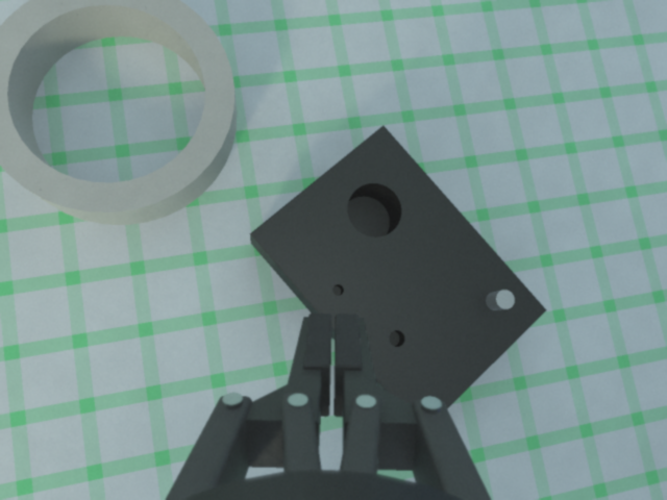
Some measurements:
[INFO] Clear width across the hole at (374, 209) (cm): 2.3 cm
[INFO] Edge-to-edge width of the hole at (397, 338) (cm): 0.7 cm
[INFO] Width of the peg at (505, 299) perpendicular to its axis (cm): 0.8 cm
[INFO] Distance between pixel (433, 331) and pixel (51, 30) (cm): 20.0 cm
